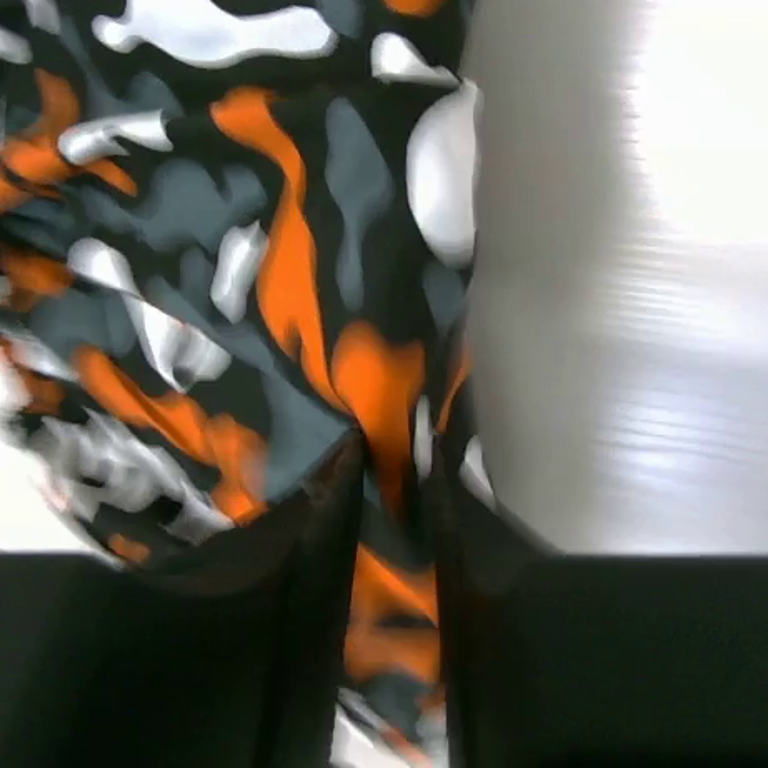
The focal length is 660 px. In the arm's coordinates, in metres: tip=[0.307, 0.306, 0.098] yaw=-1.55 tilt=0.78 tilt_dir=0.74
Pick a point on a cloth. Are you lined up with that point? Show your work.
Cloth: pixel (375, 402)
Where the gripper would land, going straight down: (535, 360)
Gap right in the picture ≈ 0.005 m (as if seen from straight overhead; perspective puts the point's pixel left of the landing spot)
Gap up in the picture ≈ 0.017 m (as if seen from straight overhead; perspective puts the point's pixel below the landing spot)
Picture right, in the arm's axes = (cos(yaw), sin(yaw)) = (cos(-1.55), sin(-1.55)) = (0.021, -1.000)
Picture up, in the arm's axes = (-sin(yaw), cos(yaw)) = (1.000, 0.021)
Move = gap right × picture right + gap up × picture up = 0.005 × (0.021, -1.000) + 0.017 × (1.000, 0.021) = (0.017, -0.005) m
New position = tip + move = (0.307, 0.306) + (0.017, -0.005) = (0.324, 0.301) m
Length of the move = √(0.017² + (-0.005)²) = 0.018 m
Lined up (within 0.02 m)? 0.018 < 0.02, so yes
